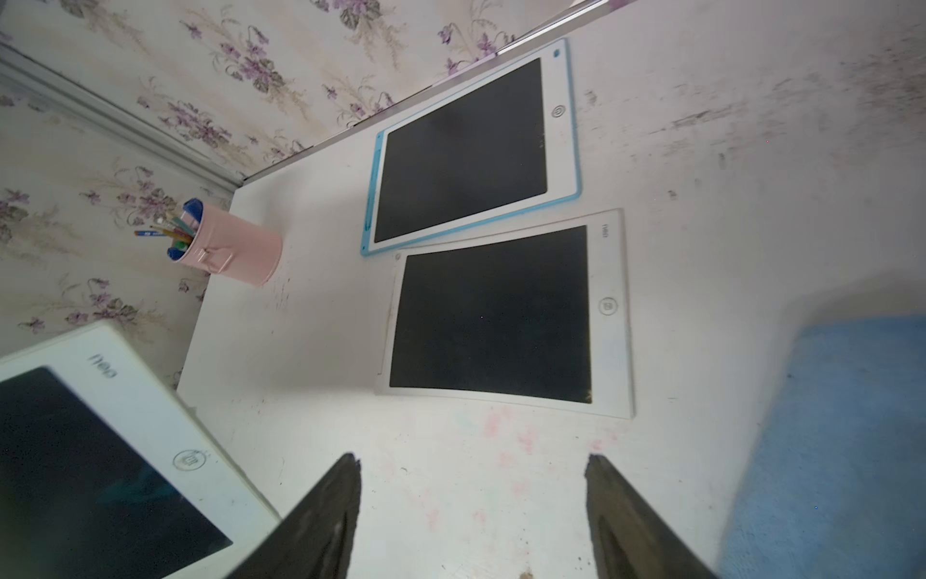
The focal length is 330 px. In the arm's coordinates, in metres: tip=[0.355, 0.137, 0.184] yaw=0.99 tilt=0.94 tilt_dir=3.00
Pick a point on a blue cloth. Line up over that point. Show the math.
Blue cloth: at (831, 499)
Spot straight below the gripper: (587, 440)
Error right in the picture ≈ 0.122 m
Error up in the picture ≈ -0.023 m
Picture right, in the arm's axes = (cos(yaw), sin(yaw)) = (cos(0.99), sin(0.99)) = (0.549, 0.836)
Picture up, in the arm's axes = (-sin(yaw), cos(yaw)) = (-0.836, 0.549)
Move = error right * picture right + error up * picture up = 0.122 * (0.549, 0.836) + (-0.023) * (-0.836, 0.549) = (0.086, 0.089) m
Goal = tip + move = (0.355, 0.137) + (0.086, 0.089) = (0.441, 0.226) m
Length of the move = sqrt(0.086^2 + 0.089^2) = 0.124 m
Lined up already (within 0.02 m)? 0.124 >= 0.02, so no
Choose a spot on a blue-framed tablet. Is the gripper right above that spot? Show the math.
Blue-framed tablet: at (477, 161)
Spot straight below the gripper: (587, 440)
Error right in the picture ≈ -0.088 m
Error up in the picture ≈ 0.269 m
Picture right, in the arm's axes = (cos(yaw), sin(yaw)) = (cos(0.99), sin(0.99)) = (0.549, 0.836)
Picture up, in the arm's axes = (-sin(yaw), cos(yaw)) = (-0.836, 0.549)
Move = error right * picture right + error up * picture up = -0.088 * (0.549, 0.836) + 0.269 * (-0.836, 0.549) = (-0.273, 0.074) m
Goal = tip + move = (0.355, 0.137) + (-0.273, 0.074) = (0.082, 0.211) m
Length of the move = sqrt((-0.273)^2 + 0.074^2) = 0.283 m
Lined up (within 0.02 m)? 0.283 >= 0.02, so no
